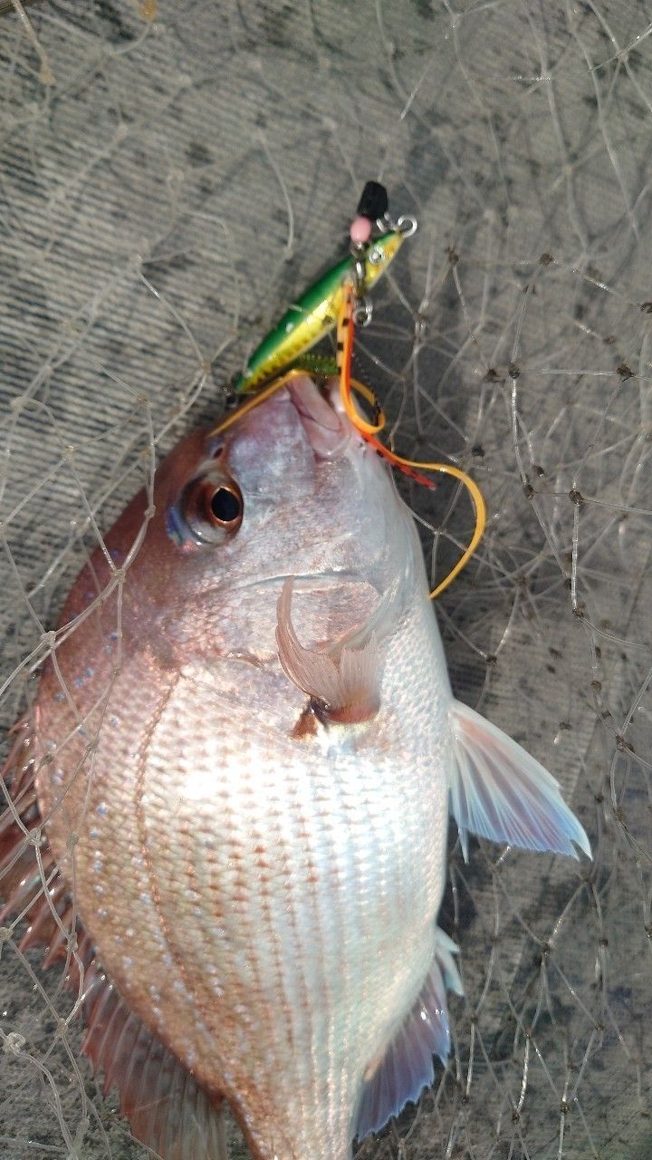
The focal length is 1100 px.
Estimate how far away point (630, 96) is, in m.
0.394
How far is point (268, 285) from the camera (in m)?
0.373
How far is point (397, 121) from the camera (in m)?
0.375
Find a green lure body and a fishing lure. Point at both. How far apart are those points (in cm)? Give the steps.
Green lure body: at (313, 314), depth ≈ 34.3 cm
Fishing lure: at (343, 314), depth ≈ 34.3 cm
Offset in the image plane ≈ 0.9 cm
Depth offset = 34.3 - 34.3 = 0.0 cm
Distance = √(offset in the image plane² + depth offset²) = √(0.9² + 0.0²) = 0.9 cm
